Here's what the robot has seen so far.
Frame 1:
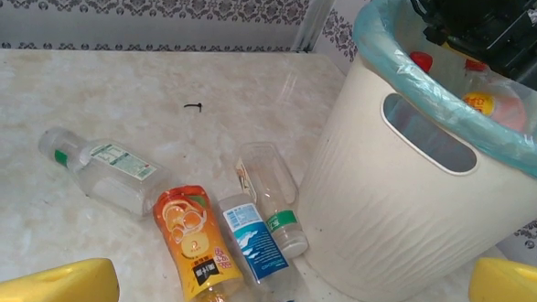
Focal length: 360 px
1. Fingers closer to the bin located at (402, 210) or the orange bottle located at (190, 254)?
bin
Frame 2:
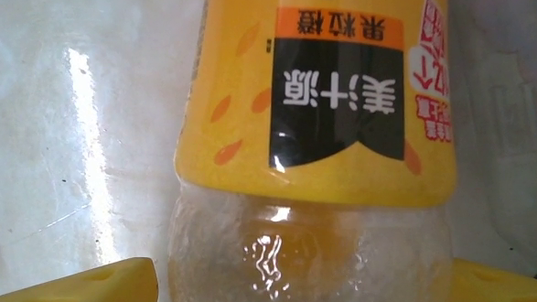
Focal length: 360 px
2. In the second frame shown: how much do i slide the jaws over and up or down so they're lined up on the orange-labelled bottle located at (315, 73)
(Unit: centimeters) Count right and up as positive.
(0.4, 5.4)
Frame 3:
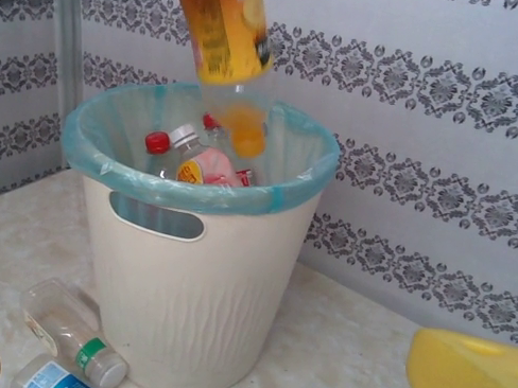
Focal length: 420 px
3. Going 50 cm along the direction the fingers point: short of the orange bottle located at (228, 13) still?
no
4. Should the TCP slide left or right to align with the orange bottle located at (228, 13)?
right
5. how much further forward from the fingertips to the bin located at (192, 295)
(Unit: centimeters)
23.7
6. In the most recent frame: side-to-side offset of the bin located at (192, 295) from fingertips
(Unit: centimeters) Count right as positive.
-0.8
